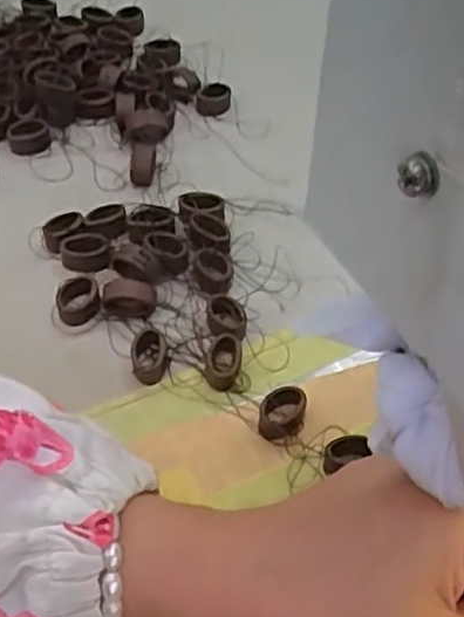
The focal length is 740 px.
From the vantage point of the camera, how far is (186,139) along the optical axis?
41.0 centimetres

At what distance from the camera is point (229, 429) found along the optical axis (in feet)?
0.917

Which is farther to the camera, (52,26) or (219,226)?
(52,26)

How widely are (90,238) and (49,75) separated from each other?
117 mm

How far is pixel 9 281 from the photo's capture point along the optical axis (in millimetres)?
324

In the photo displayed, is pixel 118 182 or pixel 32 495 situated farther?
pixel 118 182

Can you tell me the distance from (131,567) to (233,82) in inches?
12.34

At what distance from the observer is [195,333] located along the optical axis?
0.309 m

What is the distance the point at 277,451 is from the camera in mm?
272

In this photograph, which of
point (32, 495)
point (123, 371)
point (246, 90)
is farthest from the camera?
point (246, 90)

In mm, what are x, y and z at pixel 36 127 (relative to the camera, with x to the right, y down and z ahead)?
(-96, -89, 395)

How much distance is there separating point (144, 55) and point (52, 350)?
21.7 cm

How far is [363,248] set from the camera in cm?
14.9

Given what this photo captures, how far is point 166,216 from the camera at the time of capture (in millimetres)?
342

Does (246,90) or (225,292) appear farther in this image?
(246,90)

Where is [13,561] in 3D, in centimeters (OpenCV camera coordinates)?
(-5.5, 6.3, 18.3)

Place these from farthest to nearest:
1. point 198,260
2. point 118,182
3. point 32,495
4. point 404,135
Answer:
1. point 118,182
2. point 198,260
3. point 32,495
4. point 404,135

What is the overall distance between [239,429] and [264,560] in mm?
92

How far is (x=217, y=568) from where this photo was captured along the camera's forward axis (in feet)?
0.624

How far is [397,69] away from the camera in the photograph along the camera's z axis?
0.131 metres

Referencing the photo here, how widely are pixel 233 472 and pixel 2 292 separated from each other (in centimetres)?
12.6

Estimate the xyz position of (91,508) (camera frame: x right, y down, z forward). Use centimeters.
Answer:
(-3.6, 5.2, 18.9)

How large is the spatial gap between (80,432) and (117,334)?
0.108 meters
